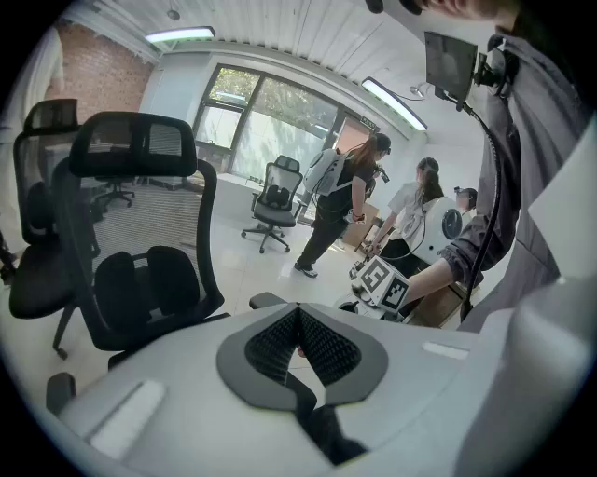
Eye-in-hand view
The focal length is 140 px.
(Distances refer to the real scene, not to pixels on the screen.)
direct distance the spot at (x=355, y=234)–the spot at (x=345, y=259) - 0.9 m.
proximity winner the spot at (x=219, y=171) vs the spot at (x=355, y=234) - The spot at (x=219, y=171).
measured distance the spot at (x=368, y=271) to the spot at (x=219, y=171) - 3.1 m.
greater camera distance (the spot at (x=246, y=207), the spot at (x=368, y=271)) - The spot at (x=246, y=207).
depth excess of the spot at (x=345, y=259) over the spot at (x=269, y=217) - 0.8 m.
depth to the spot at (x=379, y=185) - 2.6 m.
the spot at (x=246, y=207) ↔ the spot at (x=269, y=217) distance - 0.7 m.
